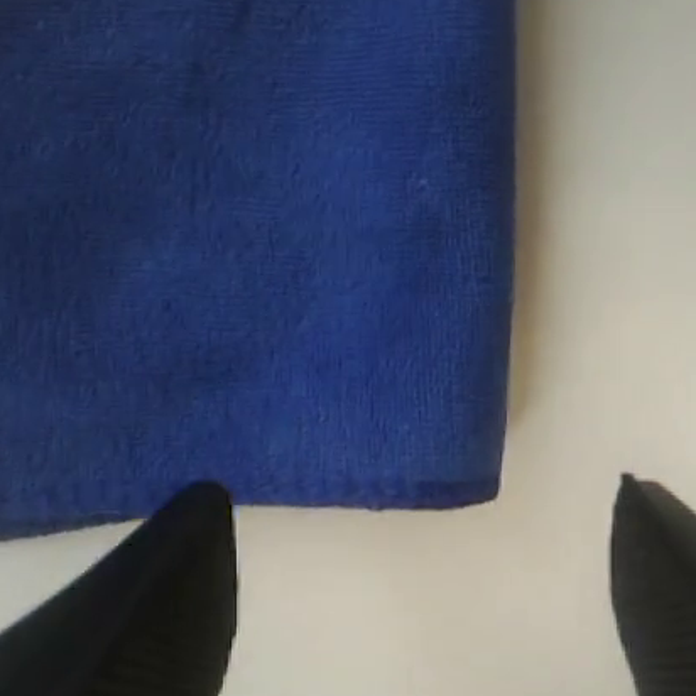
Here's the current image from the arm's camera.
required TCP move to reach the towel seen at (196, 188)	4.5 cm to the left; 3.8 cm up; 6.4 cm forward
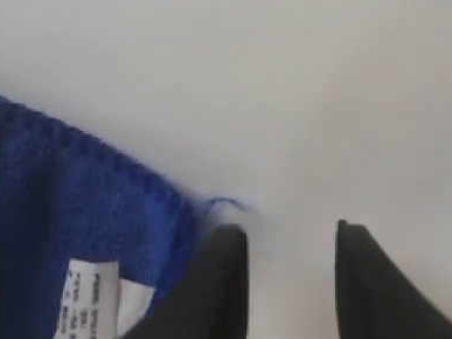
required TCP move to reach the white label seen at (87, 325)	5.1 cm to the left; 2.9 cm down; 1.6 cm forward
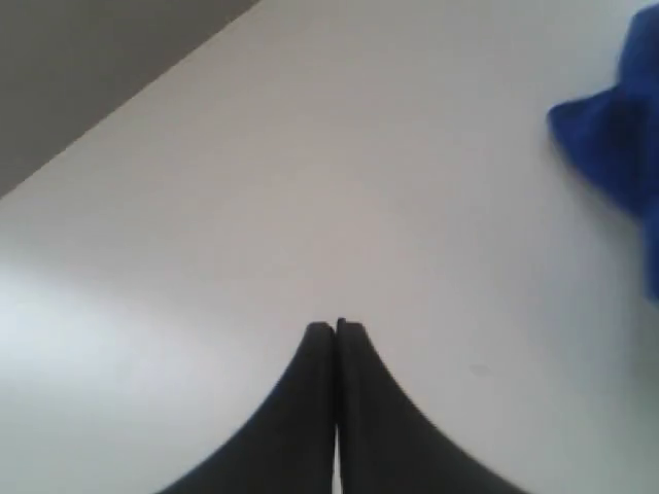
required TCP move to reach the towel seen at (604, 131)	13.6 cm to the right; 2.6 cm up; 15.3 cm forward
